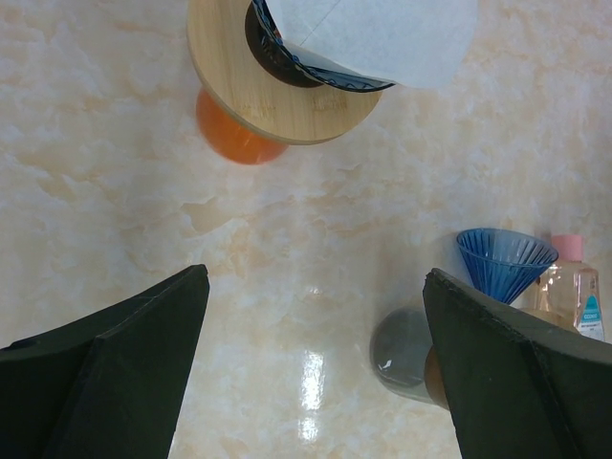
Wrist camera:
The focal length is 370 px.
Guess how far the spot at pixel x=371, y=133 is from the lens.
It's about 15.2 in away.
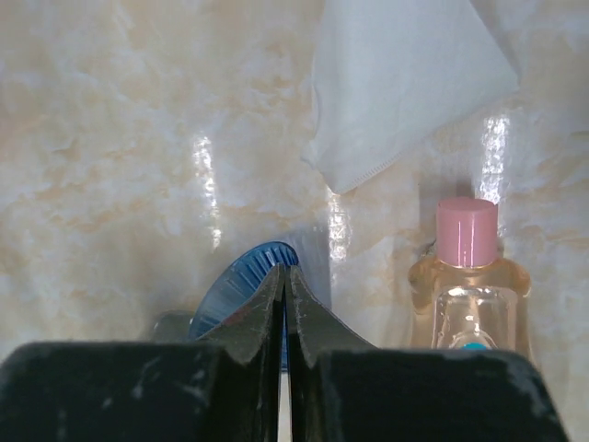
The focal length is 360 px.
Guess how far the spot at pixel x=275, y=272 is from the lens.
It's about 5.2 in away.
